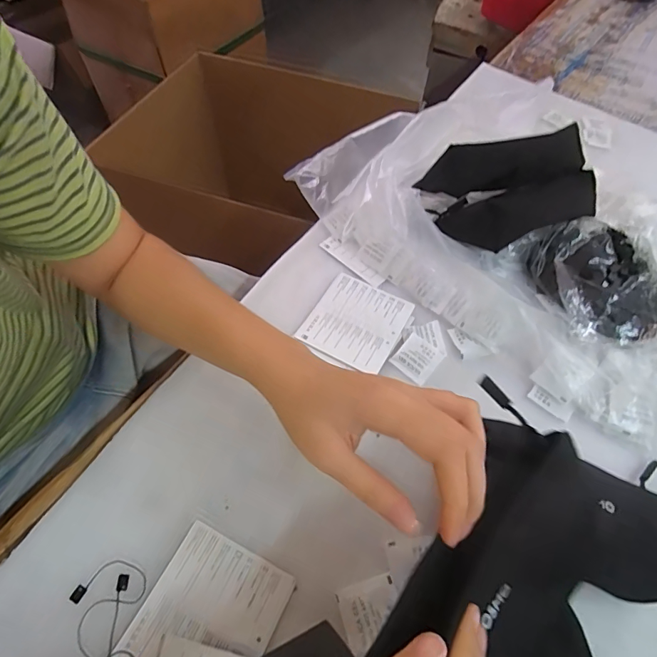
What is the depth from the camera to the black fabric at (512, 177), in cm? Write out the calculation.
Opposite edges: (415, 188), (580, 133)
True size parallel to the image plane ≈ 18.7 cm
Size in pixels = sqrt((580 - 415)^2 + (188 - 133)^2) = 174 px
Focal length ≈ 410 px
Depth = focal length * true size / size in pixels = 410 * 18.7 / 174 = 44.1 cm
